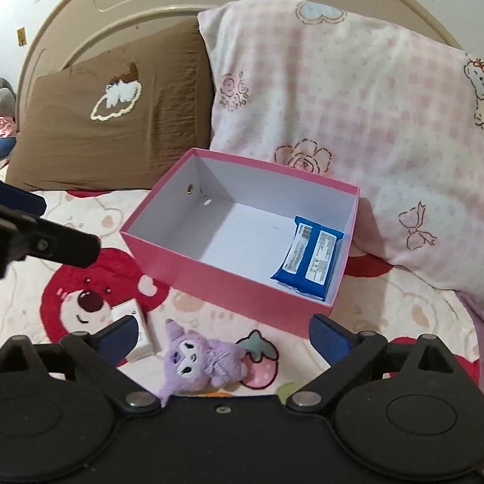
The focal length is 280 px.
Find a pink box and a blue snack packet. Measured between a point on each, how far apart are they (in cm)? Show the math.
Pink box: pixel (230, 292), depth ≈ 34.6 cm
Blue snack packet: pixel (311, 256), depth ≈ 41.2 cm
Difference across the image ≈ 13.4 cm
Depth difference = 41.2 − 34.6 = 6.6 cm
Distance = √(difference across the image² + depth difference²) = √(13.4² + 6.6²) = 14.9 cm
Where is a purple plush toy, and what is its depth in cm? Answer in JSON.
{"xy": [200, 361], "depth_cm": 32.3}
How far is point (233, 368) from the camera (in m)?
0.322
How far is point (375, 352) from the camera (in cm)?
7.5
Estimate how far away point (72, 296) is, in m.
0.431
